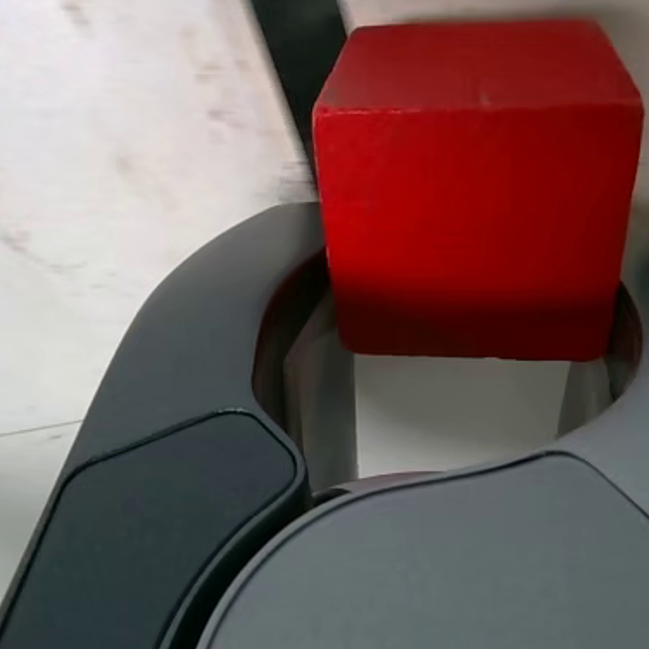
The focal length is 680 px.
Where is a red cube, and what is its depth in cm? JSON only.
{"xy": [473, 189], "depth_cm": 8.7}
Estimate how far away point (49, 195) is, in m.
0.158
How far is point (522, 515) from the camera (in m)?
0.061
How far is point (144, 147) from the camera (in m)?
0.149
